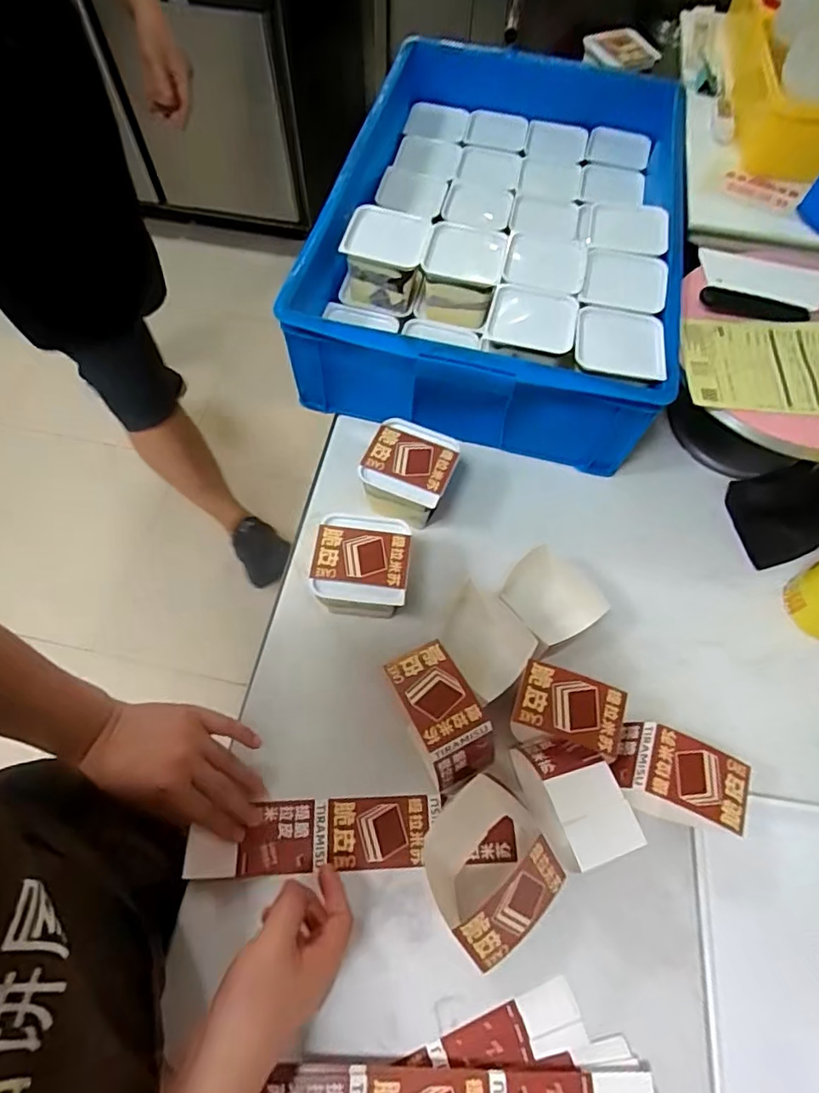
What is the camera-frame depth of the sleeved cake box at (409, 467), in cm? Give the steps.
Edges: (417, 426), (379, 510)
Physical size across the view: about 10.6 cm
Size in the image = sqrt((417 - 379)^2 + (510 - 426)^2) = 92 px
Focal length: about 570 px
Distance from the camera = focal length * physical size / size in the image = 570 * 10.6 / 92 = 65.7 cm
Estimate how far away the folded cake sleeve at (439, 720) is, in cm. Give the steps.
Edges: (415, 648), (472, 777)
Physical size across the view: about 13.2 cm
Size in the image = sqrt((472 - 415)^2 + (777 - 648)^2) = 141 px
Distance from the camera = focal length * physical size / size in the image = 570 * 13.2 / 141 = 53.4 cm
